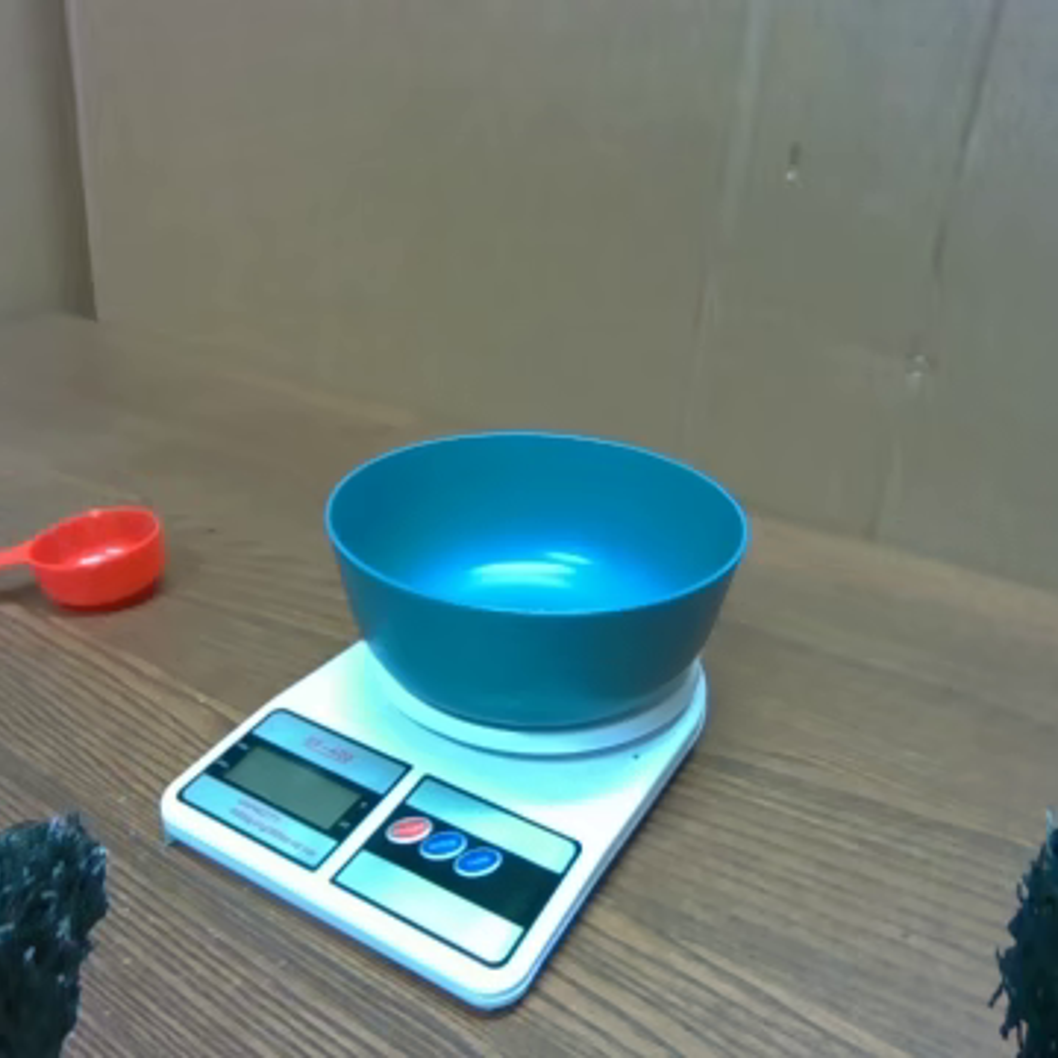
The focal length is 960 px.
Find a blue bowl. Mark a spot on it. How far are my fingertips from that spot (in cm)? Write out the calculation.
Where the fingertips would meet: at (566, 875), depth ≈ 9.5 cm
Blue bowl: at (539, 548), depth ≈ 46.1 cm
Ahead = object depth − fingertip depth = 46.1 − 9.5 = 36.6 cm
Right of the fingertips ≈ -1.4 cm
Down from the fingertips ≈ -2.4 cm
Straight-line distance = √(ahead² + right² + down²) = √(36.6² + (-1.4)² + (-2.4)²) = 36.7 cm
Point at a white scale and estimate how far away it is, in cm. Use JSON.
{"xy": [436, 827], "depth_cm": 33.3}
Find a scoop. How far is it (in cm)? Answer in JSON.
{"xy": [95, 553], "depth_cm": 50.2}
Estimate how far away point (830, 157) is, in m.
0.570
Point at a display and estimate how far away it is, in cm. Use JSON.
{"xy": [271, 777], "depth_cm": 35.1}
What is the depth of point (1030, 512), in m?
0.576
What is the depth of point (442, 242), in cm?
73.2
